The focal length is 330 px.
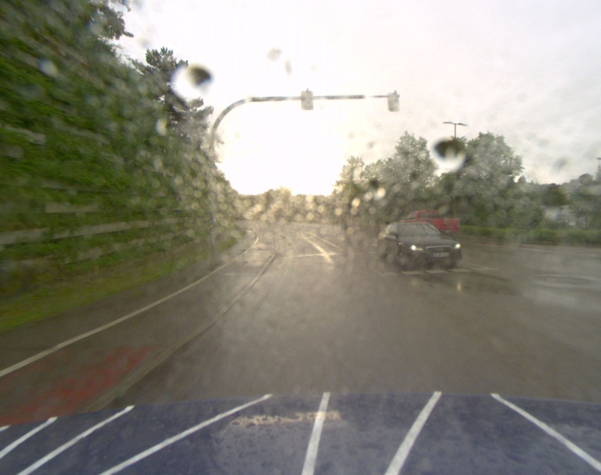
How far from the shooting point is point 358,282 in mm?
8597

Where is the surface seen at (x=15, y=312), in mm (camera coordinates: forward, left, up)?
(6342, 5006, -1317)

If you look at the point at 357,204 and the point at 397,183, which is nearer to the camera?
the point at 397,183

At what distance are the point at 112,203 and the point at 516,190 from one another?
25.5 metres

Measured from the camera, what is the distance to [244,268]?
1140 cm

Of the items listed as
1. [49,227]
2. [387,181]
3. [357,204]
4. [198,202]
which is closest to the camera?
[49,227]

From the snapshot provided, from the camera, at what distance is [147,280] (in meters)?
9.74

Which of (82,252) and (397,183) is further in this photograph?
(397,183)

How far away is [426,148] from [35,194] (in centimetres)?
3081

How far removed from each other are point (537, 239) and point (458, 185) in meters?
10.4

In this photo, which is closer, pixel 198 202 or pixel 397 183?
pixel 198 202

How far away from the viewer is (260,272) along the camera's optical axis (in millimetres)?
10432

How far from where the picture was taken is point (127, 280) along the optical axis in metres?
9.47

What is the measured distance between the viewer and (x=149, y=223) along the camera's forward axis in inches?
484

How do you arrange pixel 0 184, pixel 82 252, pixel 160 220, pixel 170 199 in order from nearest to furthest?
pixel 0 184 → pixel 82 252 → pixel 160 220 → pixel 170 199

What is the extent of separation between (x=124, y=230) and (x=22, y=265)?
3.93 m

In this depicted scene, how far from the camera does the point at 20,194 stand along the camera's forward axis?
7.31 m

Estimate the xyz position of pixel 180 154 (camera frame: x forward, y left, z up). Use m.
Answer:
(21.99, 7.64, 5.44)

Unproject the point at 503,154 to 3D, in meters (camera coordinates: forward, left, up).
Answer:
(24.19, -15.93, 6.46)

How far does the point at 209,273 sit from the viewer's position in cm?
1081

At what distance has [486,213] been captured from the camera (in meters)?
21.8

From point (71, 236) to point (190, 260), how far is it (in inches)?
229

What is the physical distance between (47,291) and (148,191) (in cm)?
585
